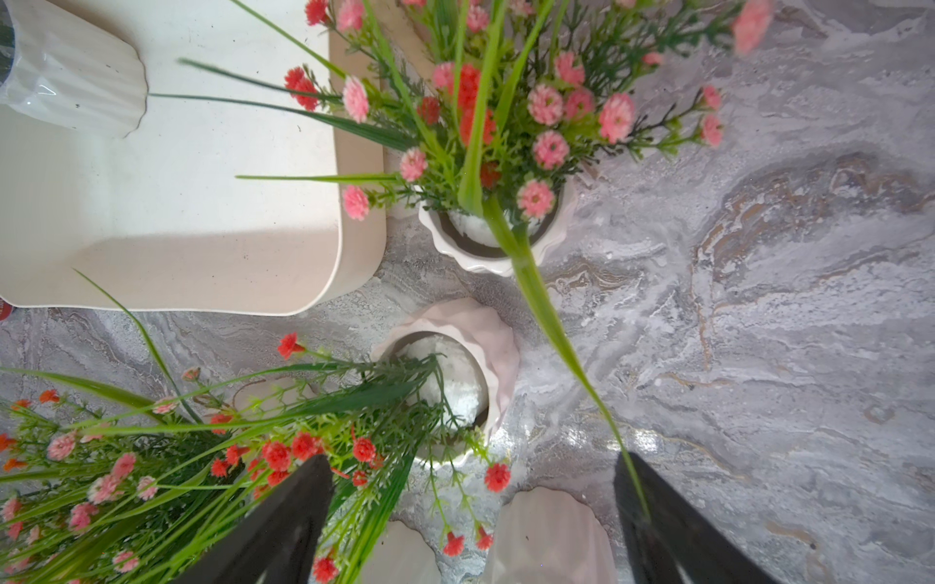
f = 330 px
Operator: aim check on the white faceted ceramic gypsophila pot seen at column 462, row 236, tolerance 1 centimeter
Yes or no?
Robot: no
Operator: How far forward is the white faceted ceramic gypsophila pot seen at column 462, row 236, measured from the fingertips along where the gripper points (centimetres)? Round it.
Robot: 13
